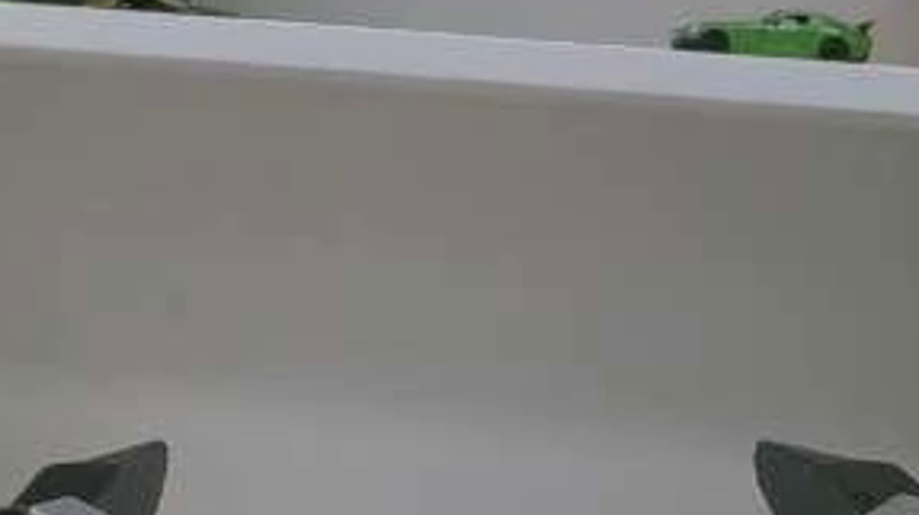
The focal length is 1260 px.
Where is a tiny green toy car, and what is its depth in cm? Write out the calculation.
Location: (789, 33)
Opposite edges: (681, 27), (872, 39)
Size in the image = √((872 − 681)² + (39 − 27)²) = 191 px
Real size ≈ 7.9 cm
Distance = focal length × real size / size in the image = 1260 × 7.9 / 191 = 52.1 cm
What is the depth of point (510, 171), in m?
0.733
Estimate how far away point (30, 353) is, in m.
0.767
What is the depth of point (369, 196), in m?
0.742
